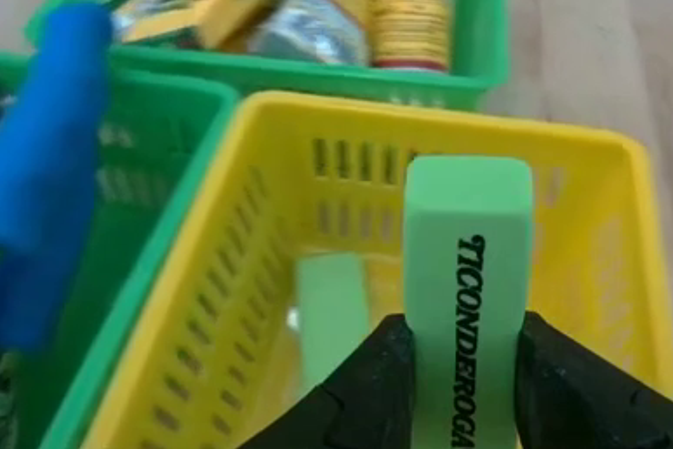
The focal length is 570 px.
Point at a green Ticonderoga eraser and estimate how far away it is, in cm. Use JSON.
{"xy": [466, 192], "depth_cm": 8.8}
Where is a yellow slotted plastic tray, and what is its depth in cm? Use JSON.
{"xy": [301, 194], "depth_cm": 18.0}
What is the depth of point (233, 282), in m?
0.153
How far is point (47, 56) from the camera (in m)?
0.144
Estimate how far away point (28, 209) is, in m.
0.129
